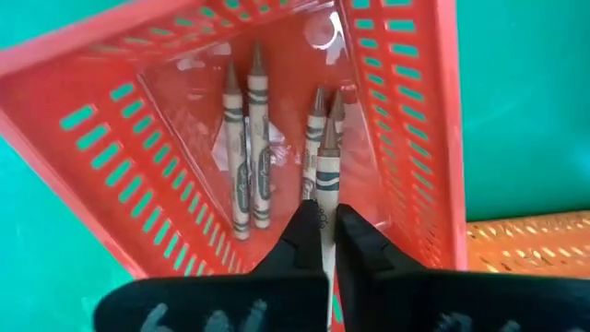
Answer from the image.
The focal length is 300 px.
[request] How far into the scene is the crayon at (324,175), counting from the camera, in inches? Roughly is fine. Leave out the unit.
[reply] 4
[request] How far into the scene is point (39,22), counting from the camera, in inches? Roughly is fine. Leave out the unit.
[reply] 5
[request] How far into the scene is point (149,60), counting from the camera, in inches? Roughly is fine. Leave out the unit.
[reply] 4
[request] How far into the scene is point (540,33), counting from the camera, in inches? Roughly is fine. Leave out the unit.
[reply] 5
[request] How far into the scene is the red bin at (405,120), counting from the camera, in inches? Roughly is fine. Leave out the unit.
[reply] 4
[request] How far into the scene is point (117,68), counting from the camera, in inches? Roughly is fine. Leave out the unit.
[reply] 4
